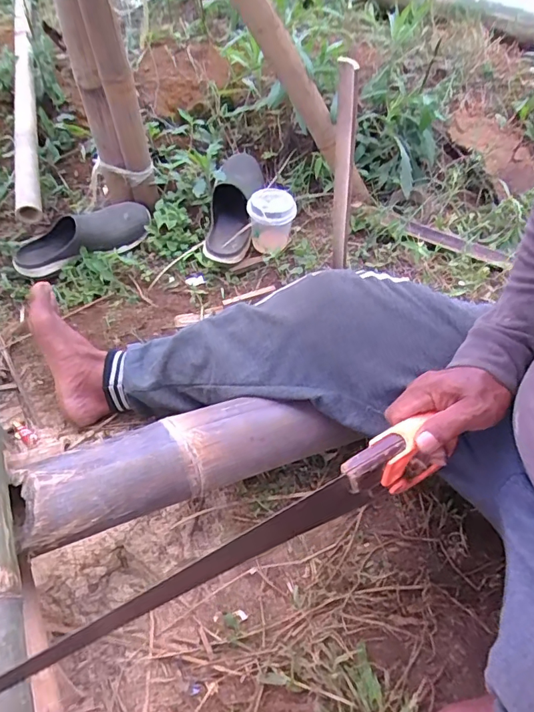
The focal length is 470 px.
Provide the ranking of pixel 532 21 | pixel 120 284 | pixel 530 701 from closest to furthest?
pixel 530 701
pixel 120 284
pixel 532 21

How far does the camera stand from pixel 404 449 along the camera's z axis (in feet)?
1.369

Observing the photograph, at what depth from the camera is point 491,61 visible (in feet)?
3.464

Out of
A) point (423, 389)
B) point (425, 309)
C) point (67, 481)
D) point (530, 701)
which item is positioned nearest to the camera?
point (530, 701)

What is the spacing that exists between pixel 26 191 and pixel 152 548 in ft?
2.128

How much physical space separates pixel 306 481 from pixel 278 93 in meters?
0.709

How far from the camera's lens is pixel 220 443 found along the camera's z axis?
0.546 m

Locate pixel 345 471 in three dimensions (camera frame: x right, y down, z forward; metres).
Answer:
(0.066, 0.098, 0.402)

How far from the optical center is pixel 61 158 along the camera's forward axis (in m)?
1.075

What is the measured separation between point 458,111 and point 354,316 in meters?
0.724

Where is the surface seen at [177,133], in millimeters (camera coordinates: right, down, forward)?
(-206, -510, 1088)

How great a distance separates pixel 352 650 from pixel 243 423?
280 mm

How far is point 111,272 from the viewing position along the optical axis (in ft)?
3.030

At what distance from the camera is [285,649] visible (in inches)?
20.99

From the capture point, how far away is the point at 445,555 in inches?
23.35

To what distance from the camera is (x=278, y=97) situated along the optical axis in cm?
90.1

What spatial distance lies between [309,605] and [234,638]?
0.307 feet

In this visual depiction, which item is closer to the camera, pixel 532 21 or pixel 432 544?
pixel 432 544

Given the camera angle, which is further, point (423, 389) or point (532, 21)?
point (532, 21)

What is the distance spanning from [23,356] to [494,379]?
0.745 metres

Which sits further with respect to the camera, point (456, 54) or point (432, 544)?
point (456, 54)

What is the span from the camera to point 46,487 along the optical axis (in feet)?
1.590

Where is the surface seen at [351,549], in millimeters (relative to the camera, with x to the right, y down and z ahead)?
(107, 244, 600)
